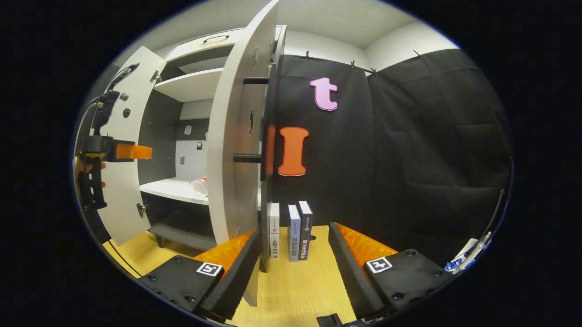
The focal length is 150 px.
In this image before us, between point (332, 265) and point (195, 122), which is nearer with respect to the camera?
point (332, 265)

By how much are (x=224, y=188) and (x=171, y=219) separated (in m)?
0.69

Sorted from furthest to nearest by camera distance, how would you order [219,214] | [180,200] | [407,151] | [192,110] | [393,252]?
1. [407,151]
2. [192,110]
3. [180,200]
4. [219,214]
5. [393,252]

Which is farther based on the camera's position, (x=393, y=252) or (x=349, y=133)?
(x=349, y=133)

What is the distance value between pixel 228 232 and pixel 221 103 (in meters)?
0.14

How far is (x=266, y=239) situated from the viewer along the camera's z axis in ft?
1.25

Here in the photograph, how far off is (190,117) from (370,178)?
1.15 meters

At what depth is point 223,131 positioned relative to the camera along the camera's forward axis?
112mm

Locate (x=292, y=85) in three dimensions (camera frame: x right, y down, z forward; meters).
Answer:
(0.013, -0.583, 0.851)

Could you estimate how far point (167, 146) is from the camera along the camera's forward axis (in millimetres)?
528

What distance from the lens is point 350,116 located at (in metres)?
0.88

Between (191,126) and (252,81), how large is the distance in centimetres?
63.9

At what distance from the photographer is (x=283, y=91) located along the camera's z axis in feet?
2.76

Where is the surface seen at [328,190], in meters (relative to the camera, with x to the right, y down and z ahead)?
(0.231, 0.186, 0.888)

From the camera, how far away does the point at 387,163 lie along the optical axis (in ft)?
2.66

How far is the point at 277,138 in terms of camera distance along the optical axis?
0.82 m

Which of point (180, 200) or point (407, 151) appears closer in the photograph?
point (180, 200)

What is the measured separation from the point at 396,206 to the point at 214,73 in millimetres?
1166

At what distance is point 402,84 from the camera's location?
2.122ft

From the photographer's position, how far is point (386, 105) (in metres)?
0.81

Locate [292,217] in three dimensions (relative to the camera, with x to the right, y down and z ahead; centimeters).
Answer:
(0.5, 21.9, 49.9)

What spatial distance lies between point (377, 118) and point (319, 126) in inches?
17.52

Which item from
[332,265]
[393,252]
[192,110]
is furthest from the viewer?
[192,110]
